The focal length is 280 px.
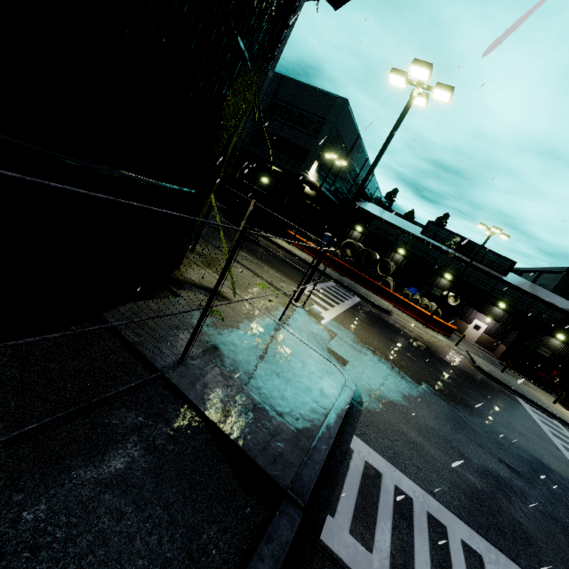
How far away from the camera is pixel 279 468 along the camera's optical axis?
458 cm

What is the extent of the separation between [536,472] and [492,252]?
30744 mm

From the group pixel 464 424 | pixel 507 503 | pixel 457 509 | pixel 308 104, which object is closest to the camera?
pixel 457 509

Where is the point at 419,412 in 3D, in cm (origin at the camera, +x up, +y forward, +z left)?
(-435, 970, -459)

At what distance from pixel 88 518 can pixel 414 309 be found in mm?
27991

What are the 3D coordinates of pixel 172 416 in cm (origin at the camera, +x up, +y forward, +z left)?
(-215, 464, 182)

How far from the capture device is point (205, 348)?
6.49 meters

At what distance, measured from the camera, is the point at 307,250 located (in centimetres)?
3089

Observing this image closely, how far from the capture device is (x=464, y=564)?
5.03 m

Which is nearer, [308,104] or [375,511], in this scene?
[375,511]

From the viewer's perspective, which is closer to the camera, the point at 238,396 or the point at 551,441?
the point at 238,396

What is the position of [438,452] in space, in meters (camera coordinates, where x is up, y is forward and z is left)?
(-4.71, 7.95, -4.31)

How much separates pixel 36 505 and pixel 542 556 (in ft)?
31.4

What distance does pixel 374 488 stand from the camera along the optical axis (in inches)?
220

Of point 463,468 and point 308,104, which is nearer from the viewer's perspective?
point 463,468

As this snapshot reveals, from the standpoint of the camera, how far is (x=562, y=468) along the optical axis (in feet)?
38.0

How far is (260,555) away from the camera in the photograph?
3.34m

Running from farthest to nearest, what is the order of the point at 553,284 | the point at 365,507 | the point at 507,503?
the point at 553,284
the point at 507,503
the point at 365,507

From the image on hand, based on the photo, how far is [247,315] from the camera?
9.19 m

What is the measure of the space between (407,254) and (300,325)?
28518mm

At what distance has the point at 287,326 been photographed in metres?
9.91

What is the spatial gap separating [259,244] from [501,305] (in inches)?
1098

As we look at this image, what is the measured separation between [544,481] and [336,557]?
405 inches
